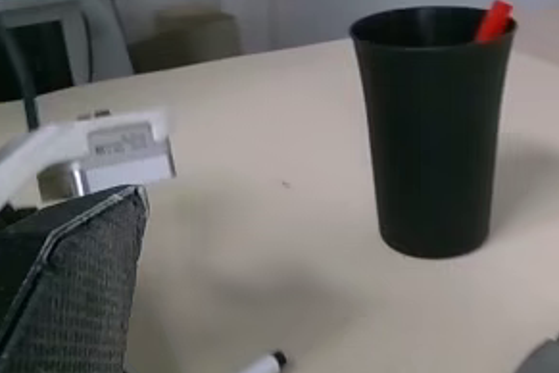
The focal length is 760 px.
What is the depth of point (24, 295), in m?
0.07
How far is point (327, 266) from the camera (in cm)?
39.2
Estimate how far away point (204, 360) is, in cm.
32.7
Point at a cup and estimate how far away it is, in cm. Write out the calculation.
Pixel: (452, 152)
Edges: (433, 6), (433, 258)
Apparent span = 258 - 6 = 252 px
Real span ≈ 13.4 cm
Distance = focal length × real span / apparent span = 760 × 13.4 / 252 = 40.4 cm
